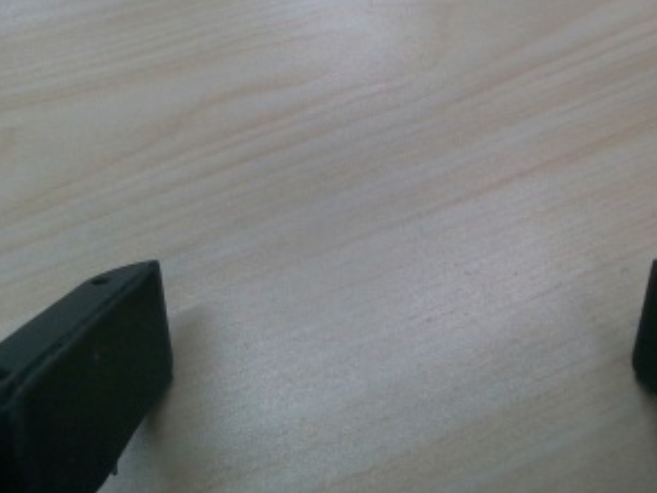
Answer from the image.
how far away is point (x=387, y=123) from the camera in this shot
Give it in centimeters. Use a full sentence. Answer: Relative to the camera, point (x=387, y=123) sits at a depth of 14.3 cm.
Distance from camera to point (x=263, y=192): does it exceed 30 cm? (Y/N) Answer: N.
what is distance between point (x=269, y=329) and point (x=422, y=276)
Give it in centimeters. Use a full sentence. Answer: Measured point to point, point (x=269, y=329) and point (x=422, y=276) are 4.1 cm apart.
In this picture, how far from the camera is point (x=269, y=329) (centimeters)? Use a full sentence. Answer: The range from the camera to point (x=269, y=329) is 12.0 cm.
